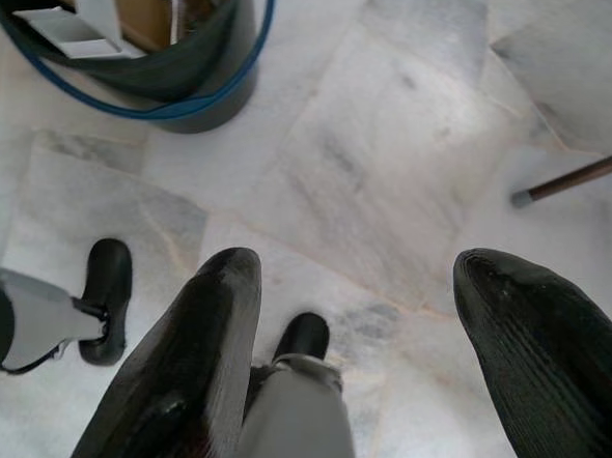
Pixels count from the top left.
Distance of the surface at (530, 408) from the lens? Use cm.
7.2 cm
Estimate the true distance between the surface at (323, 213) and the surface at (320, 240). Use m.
0.043 m
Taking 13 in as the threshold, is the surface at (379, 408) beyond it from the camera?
yes
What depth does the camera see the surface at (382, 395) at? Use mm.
651 mm
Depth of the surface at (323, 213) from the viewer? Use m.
0.675 m
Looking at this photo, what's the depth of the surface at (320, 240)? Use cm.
67.2 cm
